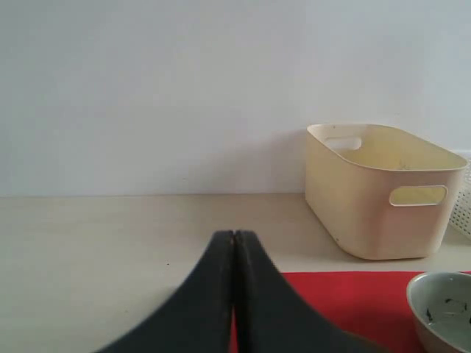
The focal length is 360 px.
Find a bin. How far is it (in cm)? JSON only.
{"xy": [376, 190], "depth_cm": 46.2}
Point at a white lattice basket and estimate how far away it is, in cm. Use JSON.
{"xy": [464, 209], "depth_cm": 58.3}
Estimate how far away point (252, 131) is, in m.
0.658
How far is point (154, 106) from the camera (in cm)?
62.6
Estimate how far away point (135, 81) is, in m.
0.608
